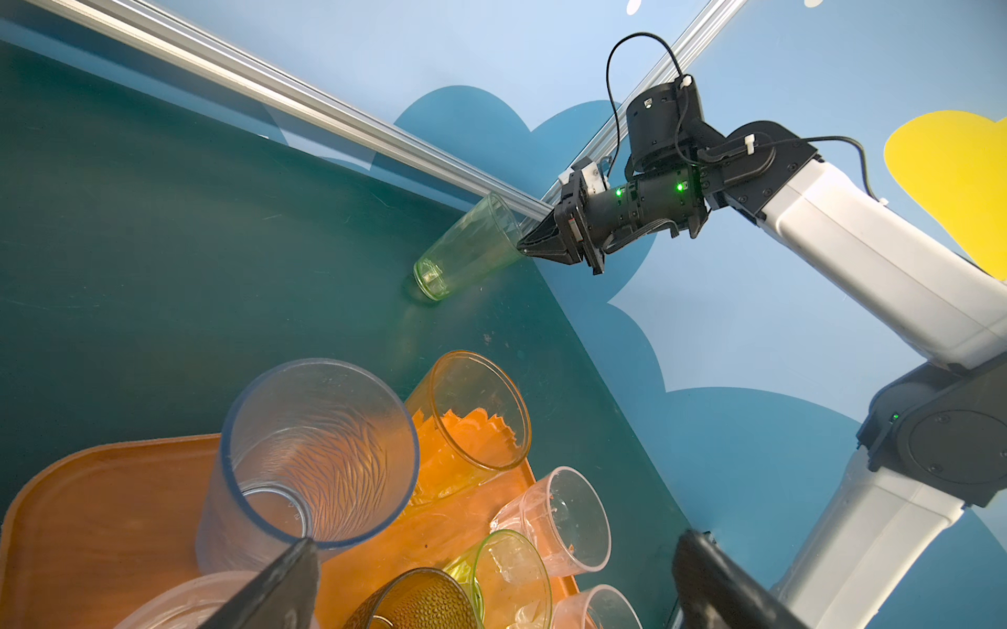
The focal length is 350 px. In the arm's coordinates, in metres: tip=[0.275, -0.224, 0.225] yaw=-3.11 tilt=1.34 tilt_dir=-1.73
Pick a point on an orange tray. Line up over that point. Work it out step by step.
Orange tray: pixel (103, 518)
Going straight down, the gripper lands: below the image
Gap right in the image ≈ -0.107 m
Gap up in the image ≈ 0.047 m
Image right, in the arm's axes = (cos(yaw), sin(yaw)) = (cos(-3.11), sin(-3.11)) = (-1.000, -0.032)
Image up, in the arm's axes = (-sin(yaw), cos(yaw)) = (0.032, -1.000)
Move = gap right × image right + gap up × image up = -0.107 × (-1.000, -0.032) + 0.047 × (0.032, -1.000) = (0.109, -0.044) m
Goal = tip + move = (0.275, -0.224) + (0.109, -0.044) = (0.384, -0.268) m
Length of the move = √(0.109² + (-0.044)²) = 0.118 m
Lined up to begin with (within 0.02 m)? 0.118 ≥ 0.02, so no
